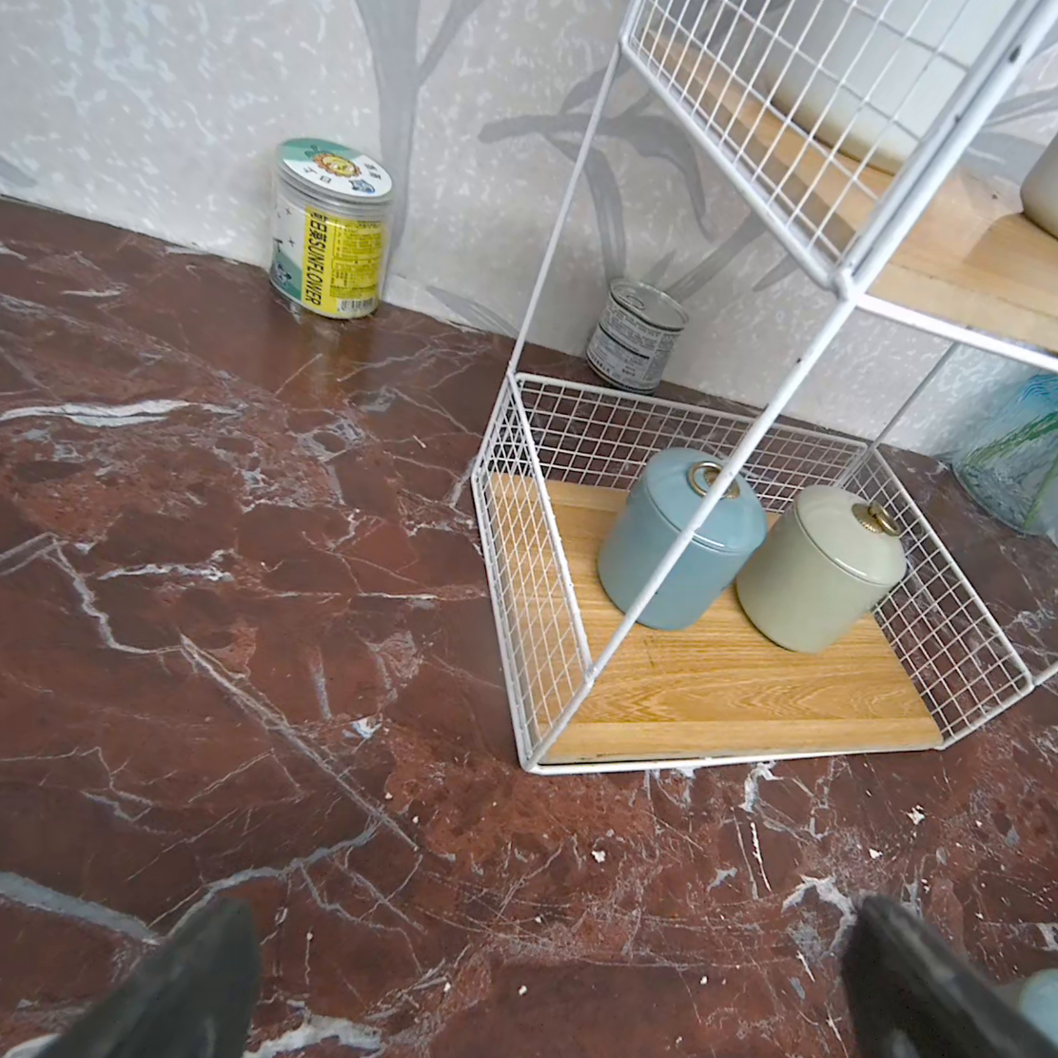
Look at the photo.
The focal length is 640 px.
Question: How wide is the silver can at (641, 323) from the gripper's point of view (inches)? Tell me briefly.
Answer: Edge to edge, the silver can at (641, 323) spans 2.6 in.

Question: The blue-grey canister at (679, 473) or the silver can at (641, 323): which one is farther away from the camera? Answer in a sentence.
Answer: Looking at the blue-grey canister at (679, 473) and the silver can at (641, 323), the one further back is the silver can.

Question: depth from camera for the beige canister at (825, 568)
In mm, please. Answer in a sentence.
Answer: Relative to the camera, the beige canister at (825, 568) sits at a depth of 374 mm.

